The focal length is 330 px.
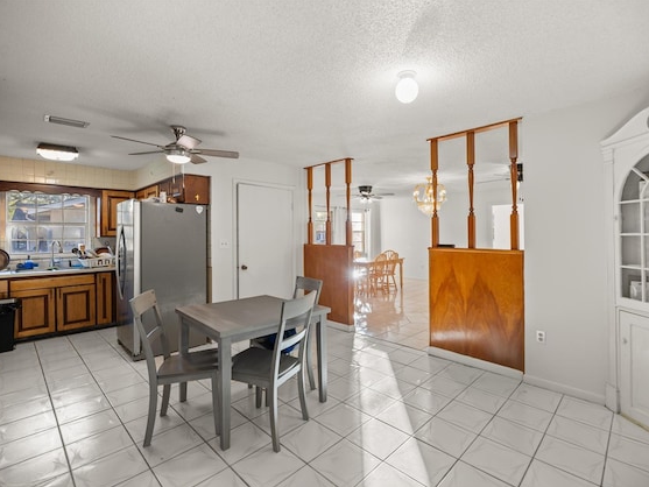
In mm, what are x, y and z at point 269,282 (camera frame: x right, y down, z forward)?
(-786, 571, 4925)

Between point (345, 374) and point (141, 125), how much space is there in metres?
3.06

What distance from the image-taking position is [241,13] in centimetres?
164

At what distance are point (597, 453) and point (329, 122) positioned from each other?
10.4 ft

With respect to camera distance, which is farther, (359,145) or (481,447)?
(359,145)

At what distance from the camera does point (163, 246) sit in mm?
3791

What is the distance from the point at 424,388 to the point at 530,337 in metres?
1.05

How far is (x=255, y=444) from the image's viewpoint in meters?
2.14

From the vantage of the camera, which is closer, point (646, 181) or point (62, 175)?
point (646, 181)

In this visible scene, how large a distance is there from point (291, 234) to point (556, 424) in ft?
12.8

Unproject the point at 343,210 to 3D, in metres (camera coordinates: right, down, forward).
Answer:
(0.54, -0.92, 9.25)

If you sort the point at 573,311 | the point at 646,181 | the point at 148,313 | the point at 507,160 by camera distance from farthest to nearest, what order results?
1. the point at 507,160
2. the point at 148,313
3. the point at 573,311
4. the point at 646,181

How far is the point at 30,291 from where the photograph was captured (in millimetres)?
4272

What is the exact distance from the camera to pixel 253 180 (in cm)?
475

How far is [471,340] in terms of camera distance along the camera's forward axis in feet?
10.7

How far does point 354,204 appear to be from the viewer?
31.7ft

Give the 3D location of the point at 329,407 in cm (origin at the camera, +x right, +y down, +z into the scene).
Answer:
(4, 126, 257)

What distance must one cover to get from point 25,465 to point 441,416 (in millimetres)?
2609

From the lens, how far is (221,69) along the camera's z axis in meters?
2.18

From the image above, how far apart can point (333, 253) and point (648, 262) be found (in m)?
3.29

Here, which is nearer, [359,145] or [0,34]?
[0,34]

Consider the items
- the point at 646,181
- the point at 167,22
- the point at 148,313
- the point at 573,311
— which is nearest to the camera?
the point at 167,22

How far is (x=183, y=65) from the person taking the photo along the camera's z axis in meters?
2.15
